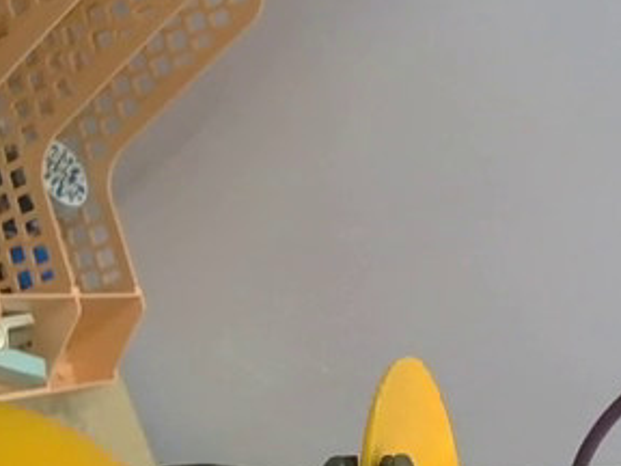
the point at x=279, y=65 camera range (millimeters)	790
the point at x=76, y=408 camera range (millimeters)	744
the point at x=16, y=136 camera range (millimeters)	680
